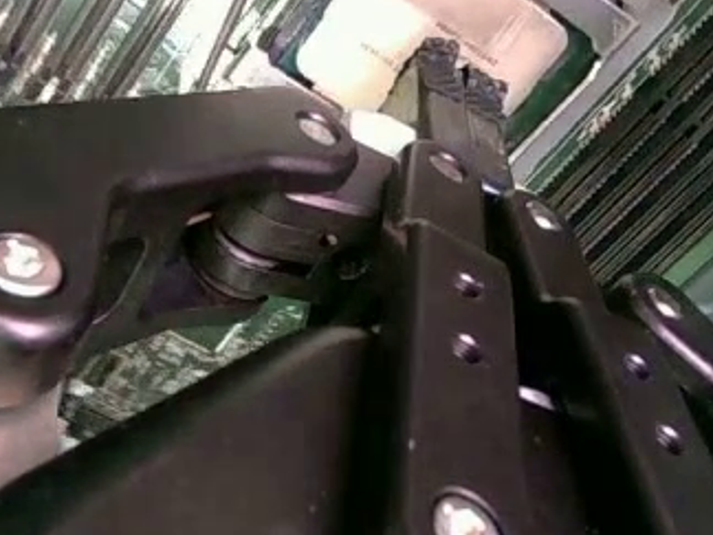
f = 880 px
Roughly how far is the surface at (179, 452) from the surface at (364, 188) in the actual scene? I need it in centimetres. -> about 5.6 cm
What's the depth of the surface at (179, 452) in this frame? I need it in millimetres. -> about 69 mm
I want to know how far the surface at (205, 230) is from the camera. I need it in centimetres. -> about 10.7 cm
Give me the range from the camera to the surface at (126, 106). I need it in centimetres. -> about 9.6 cm
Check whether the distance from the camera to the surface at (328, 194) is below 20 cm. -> yes
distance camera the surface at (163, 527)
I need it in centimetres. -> about 6.3 cm
